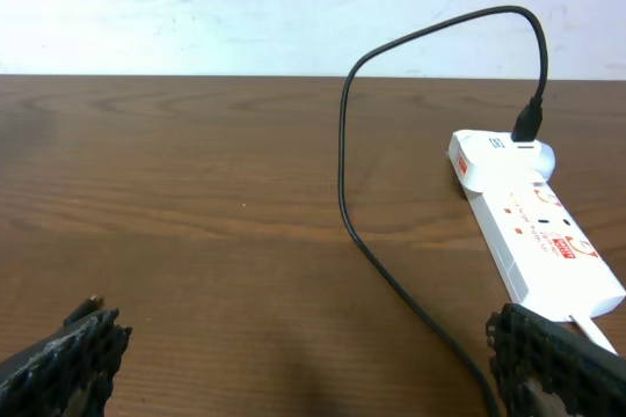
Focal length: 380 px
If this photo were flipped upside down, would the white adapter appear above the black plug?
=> Yes.
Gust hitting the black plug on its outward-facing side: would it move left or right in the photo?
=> Left.
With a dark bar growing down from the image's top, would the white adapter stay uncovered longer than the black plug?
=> Yes.
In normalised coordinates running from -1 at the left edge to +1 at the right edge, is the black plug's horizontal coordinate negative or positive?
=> Positive.
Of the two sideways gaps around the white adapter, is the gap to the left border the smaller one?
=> No.
